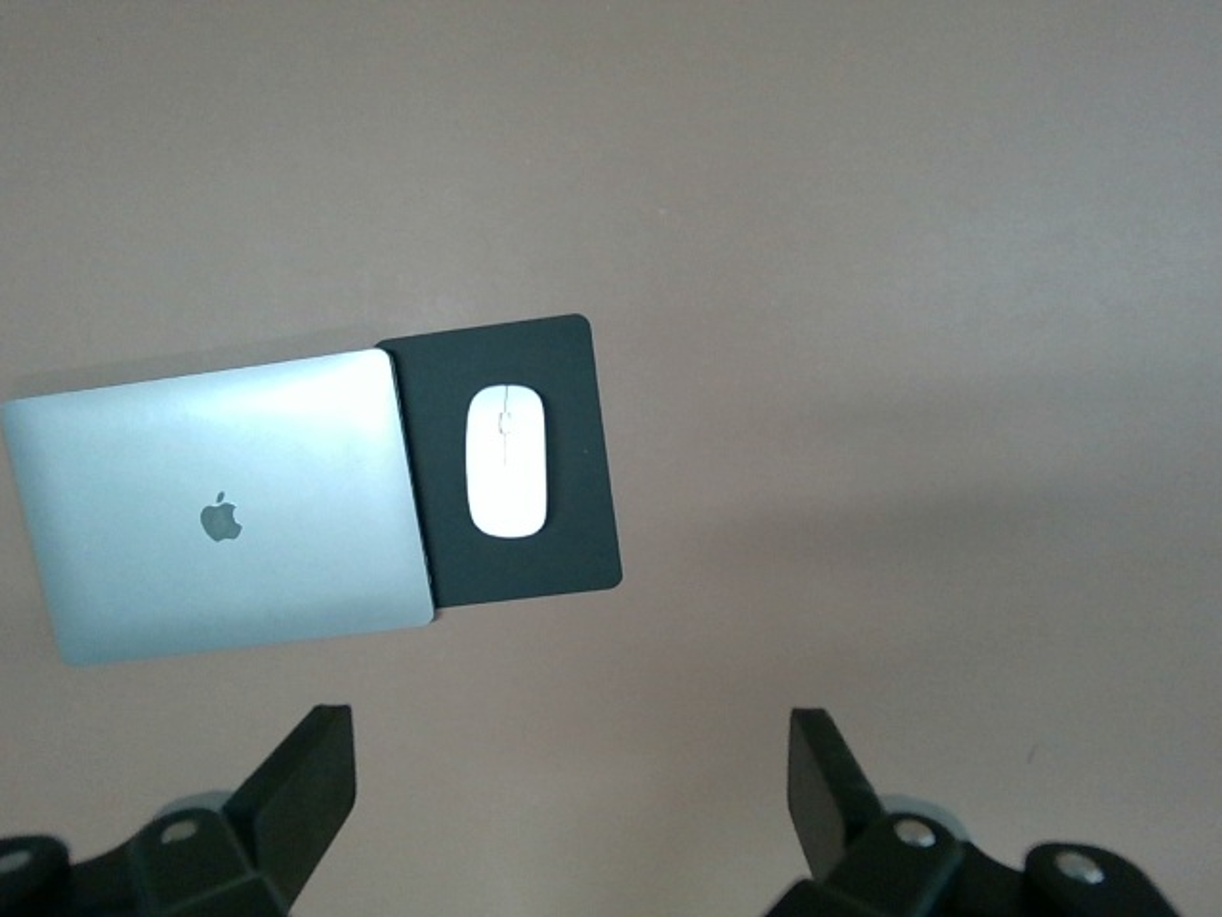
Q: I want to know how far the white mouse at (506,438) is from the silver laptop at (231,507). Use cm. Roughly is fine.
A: Measured point to point, the white mouse at (506,438) and the silver laptop at (231,507) are 22 centimeters apart.
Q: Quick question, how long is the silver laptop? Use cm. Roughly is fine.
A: At its longest, the silver laptop measures roughly 30 centimeters.
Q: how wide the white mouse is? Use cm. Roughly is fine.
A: The white mouse has a width of 6 centimeters.
